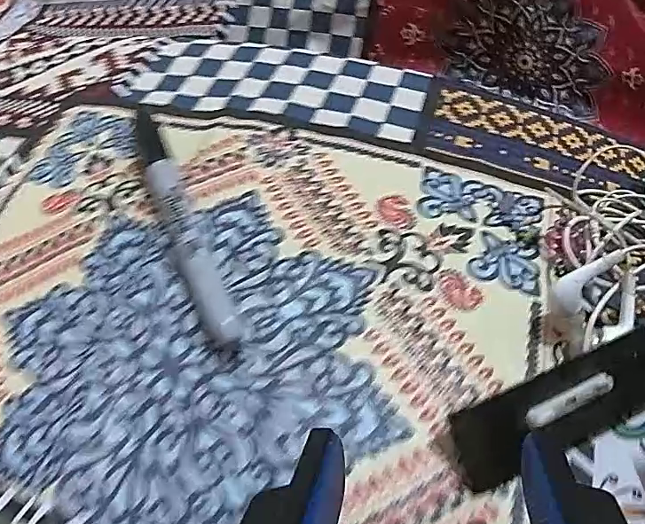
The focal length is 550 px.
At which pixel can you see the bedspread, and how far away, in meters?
(122, 401), 0.155 meters

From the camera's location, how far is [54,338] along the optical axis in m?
0.168

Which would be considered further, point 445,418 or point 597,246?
point 597,246

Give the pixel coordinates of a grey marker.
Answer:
[190,240]

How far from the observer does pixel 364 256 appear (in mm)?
189

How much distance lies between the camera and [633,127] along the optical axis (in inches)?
12.04

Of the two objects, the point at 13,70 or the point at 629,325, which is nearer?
the point at 629,325

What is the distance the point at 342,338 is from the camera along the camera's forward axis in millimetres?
170

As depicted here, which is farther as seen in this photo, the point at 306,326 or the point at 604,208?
the point at 604,208

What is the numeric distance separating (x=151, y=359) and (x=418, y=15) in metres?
0.272

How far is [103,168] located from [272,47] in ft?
0.365

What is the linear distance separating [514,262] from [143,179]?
0.149 metres

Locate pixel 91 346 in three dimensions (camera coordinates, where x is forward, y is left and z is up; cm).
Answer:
(16.6, 7.7, -2.5)

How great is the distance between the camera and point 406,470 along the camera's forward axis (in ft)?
0.472

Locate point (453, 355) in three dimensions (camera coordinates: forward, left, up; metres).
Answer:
(0.167, -0.041, -0.029)

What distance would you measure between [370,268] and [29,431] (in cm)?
12.6

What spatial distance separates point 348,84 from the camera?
25.2 centimetres

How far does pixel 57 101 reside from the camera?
0.253m

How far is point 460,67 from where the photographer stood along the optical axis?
13.19 inches

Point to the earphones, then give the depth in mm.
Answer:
[612, 258], 162 mm
